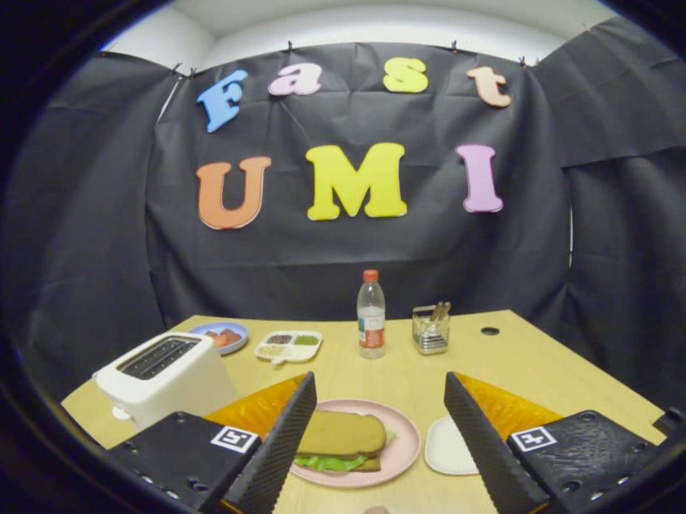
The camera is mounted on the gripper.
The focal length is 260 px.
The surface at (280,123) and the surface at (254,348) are 93 cm apart.
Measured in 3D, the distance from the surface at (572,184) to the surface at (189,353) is 131 cm.
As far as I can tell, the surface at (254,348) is 64 cm from the camera.
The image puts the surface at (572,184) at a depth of 72 cm.
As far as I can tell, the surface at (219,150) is 94 cm from the camera.
